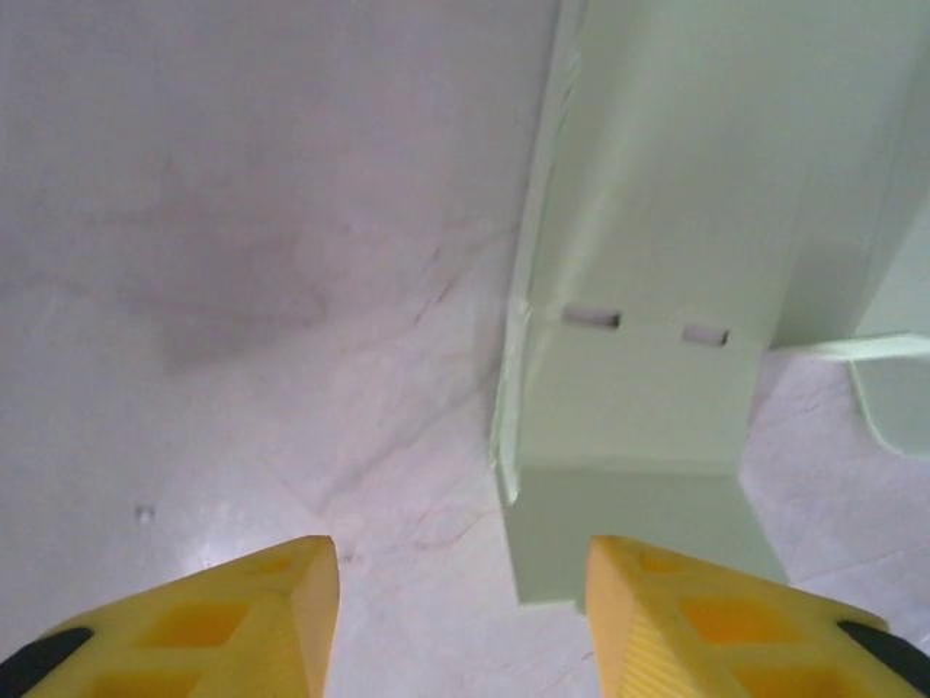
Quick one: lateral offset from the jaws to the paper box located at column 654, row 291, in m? 0.062 m to the right.
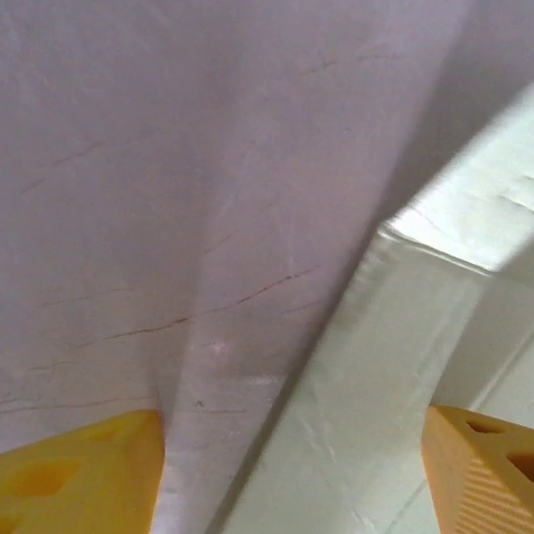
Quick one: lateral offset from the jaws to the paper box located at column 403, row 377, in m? 0.023 m to the right.
